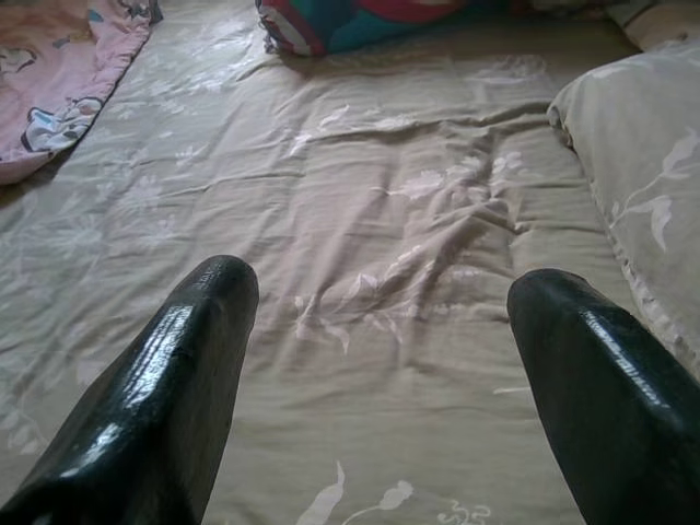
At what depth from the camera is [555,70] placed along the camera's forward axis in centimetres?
71.6

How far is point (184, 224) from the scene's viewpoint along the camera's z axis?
0.61m

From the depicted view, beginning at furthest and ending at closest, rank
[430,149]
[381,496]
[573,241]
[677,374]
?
[430,149] → [573,241] → [381,496] → [677,374]

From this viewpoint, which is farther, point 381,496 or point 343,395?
point 343,395

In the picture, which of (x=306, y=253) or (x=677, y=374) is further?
(x=306, y=253)

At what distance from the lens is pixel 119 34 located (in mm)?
1005

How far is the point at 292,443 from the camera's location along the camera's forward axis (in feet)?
1.30

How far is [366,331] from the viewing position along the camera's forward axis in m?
0.46

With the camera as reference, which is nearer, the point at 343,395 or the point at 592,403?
the point at 592,403

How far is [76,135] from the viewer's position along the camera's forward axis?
78.1 cm

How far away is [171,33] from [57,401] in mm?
889

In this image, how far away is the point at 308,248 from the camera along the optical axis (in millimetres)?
545

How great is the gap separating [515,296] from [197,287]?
2.70 inches

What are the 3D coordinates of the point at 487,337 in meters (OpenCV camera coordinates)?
(0.135, 0.074, 0.436)

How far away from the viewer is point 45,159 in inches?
28.68

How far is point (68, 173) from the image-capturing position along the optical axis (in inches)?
28.66

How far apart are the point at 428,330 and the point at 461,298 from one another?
5.4 centimetres

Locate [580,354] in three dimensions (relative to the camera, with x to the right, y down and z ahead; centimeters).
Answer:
(3.8, 1.5, 7.3)

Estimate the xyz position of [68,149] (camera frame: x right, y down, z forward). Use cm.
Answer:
(-50.0, -20.2, 76.5)

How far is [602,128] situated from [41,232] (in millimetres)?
762

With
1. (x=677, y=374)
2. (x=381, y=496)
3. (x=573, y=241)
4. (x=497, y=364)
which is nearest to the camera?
(x=677, y=374)

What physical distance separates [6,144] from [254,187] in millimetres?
492

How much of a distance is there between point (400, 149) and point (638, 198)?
1.070ft
